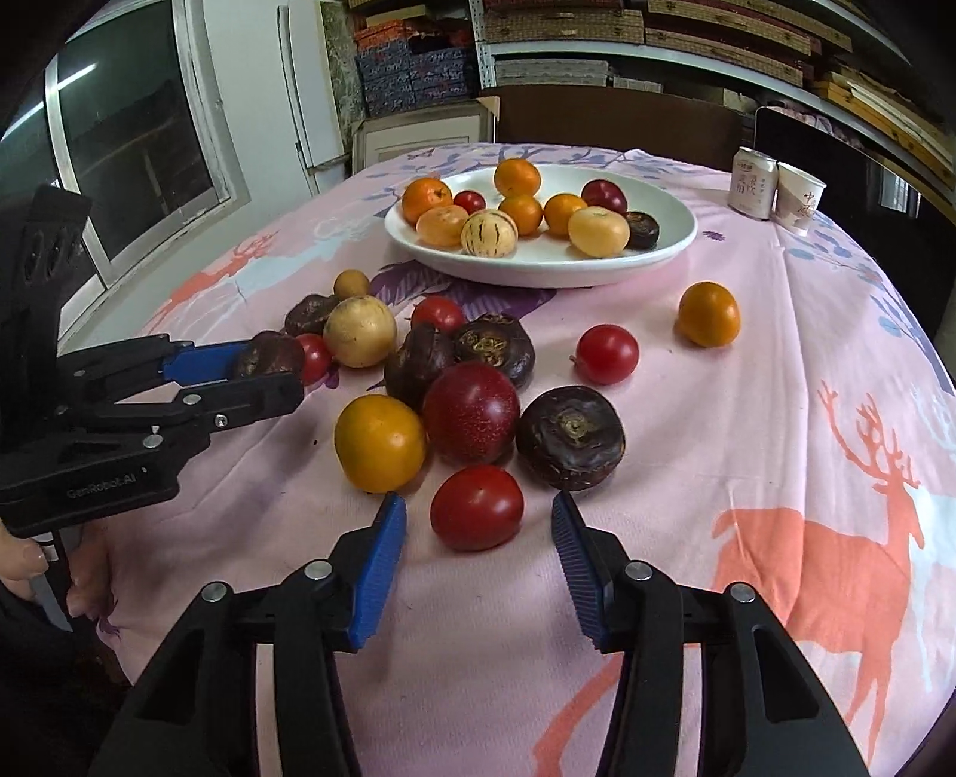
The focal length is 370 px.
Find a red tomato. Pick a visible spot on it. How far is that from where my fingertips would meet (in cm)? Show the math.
Where the fingertips would meet: pixel (483, 509), depth: about 12.9 cm
Red tomato: pixel (479, 505), depth: about 11.4 cm
Ahead = object depth - fingertip depth = 11.4 - 12.9 = -1.5 cm
Right of the fingertips: about -0.2 cm
Down from the fingertips: about -0.5 cm
Total distance = sqrt(ahead^2 + right^2 + down^2) = sqrt((-1.5)^2 + (-0.2)^2 + (-0.5)^2) = 1.6 cm
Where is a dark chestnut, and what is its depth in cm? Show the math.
Position in the image: (569, 438)
Opposite edges: (540, 395), (602, 480)
Apparent span = sqrt((602 - 540)^2 + (480 - 395)^2) = 105 px
Physical span: about 3.9 cm
Depth = focal length * physical span / apparent span = 370 * 3.9 / 105 = 13.7 cm
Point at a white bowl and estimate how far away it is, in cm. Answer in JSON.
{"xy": [539, 268], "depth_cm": 18.7}
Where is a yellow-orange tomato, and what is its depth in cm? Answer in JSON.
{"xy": [423, 195], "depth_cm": 26.8}
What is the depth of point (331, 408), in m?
0.182
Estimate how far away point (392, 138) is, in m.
1.137
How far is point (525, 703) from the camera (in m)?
0.084
